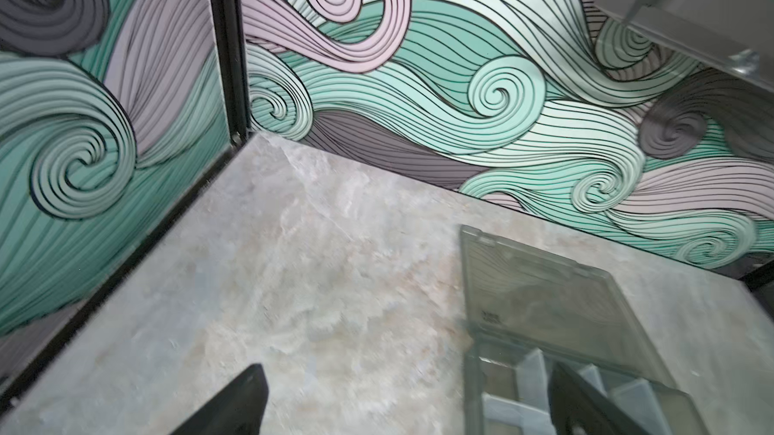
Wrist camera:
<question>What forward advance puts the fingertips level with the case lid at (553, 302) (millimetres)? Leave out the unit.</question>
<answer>287</answer>
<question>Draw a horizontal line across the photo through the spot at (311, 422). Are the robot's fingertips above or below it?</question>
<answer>above</answer>
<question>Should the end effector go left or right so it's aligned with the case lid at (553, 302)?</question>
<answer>right</answer>
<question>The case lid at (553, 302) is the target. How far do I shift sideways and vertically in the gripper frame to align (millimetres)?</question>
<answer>237 to the right, 245 down</answer>
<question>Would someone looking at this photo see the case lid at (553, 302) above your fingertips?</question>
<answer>yes</answer>
